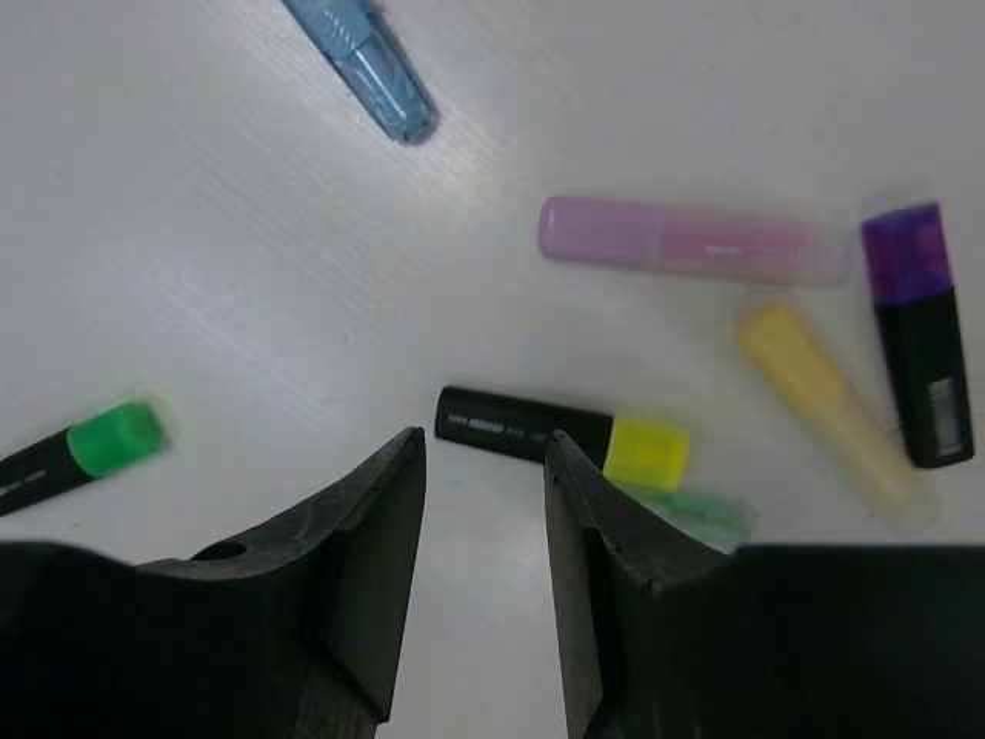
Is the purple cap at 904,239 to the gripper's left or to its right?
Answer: right
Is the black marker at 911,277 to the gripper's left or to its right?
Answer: right
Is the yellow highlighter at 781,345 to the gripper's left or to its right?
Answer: right
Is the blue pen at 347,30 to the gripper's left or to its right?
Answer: left
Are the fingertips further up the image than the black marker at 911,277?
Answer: no
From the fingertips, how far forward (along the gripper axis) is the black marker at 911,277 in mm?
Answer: 86 mm
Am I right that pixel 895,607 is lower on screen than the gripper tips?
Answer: yes
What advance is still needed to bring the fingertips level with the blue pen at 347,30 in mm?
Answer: 153 mm
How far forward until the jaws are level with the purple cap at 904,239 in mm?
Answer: 95 mm
